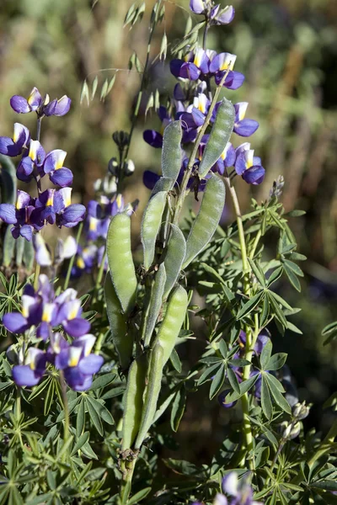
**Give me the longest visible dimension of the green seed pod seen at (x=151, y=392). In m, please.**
0.076 meters.

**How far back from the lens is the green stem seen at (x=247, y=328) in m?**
0.763 meters.

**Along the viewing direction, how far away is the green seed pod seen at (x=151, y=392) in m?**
0.670 meters.

